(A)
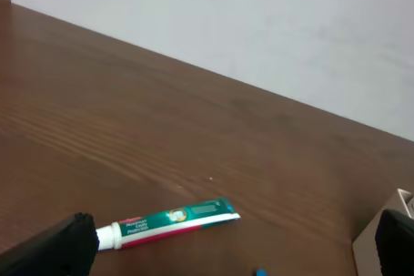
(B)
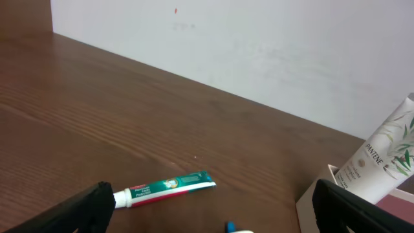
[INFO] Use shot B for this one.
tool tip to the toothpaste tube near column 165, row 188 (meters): 0.19
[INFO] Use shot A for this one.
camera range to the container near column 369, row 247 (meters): 0.09
